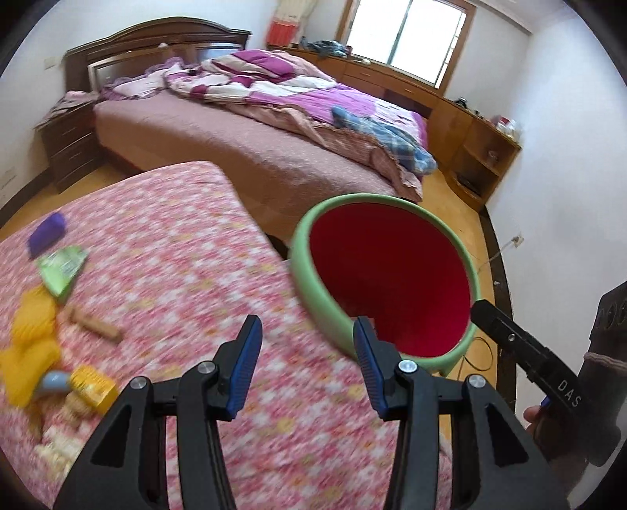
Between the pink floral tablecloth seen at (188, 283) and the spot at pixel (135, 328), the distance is 6.7cm.
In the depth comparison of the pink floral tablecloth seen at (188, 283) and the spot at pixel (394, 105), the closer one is the pink floral tablecloth seen at (188, 283).
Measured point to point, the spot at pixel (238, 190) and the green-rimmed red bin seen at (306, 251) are 60.2cm apart.
